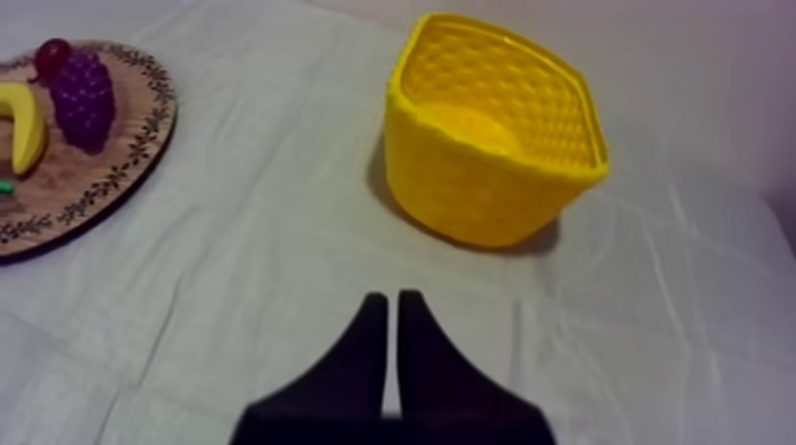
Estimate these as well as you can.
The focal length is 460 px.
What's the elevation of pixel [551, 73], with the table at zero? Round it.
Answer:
about 4 inches
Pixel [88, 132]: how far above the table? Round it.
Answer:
about 1 inch
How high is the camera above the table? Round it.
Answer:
about 11 inches
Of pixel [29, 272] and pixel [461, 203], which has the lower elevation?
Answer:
pixel [29, 272]
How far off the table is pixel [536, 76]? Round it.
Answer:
about 3 inches
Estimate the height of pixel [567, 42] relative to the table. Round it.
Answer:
about 3 inches
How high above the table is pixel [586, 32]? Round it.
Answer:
about 4 inches
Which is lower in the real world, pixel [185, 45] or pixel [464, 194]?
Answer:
pixel [185, 45]
